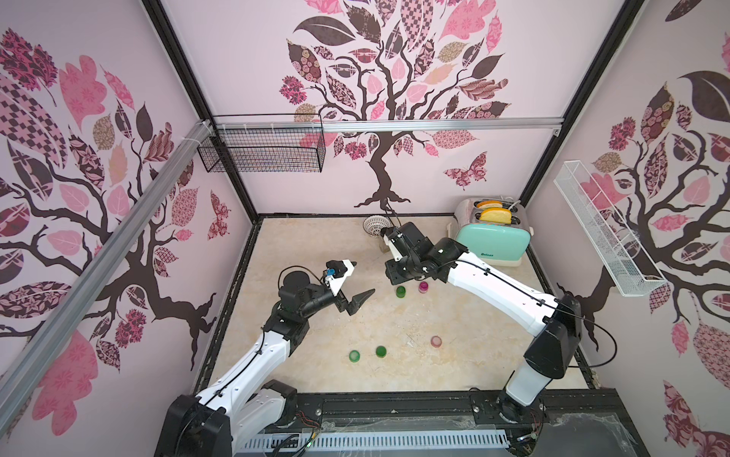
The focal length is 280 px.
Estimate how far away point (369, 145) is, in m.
1.025
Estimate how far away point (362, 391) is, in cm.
79.1
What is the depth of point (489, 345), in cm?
86.7
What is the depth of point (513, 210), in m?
1.006
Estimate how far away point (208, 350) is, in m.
0.914
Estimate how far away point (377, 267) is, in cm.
106.8
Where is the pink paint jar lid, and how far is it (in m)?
(436, 341), 0.877 m
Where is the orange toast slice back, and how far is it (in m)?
(486, 204), 0.987 m
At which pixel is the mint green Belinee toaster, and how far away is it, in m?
(495, 230), 0.970 m
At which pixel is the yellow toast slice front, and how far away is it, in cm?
(500, 215), 95.3 cm
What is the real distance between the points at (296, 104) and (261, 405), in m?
0.855
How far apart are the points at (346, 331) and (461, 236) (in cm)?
51.4
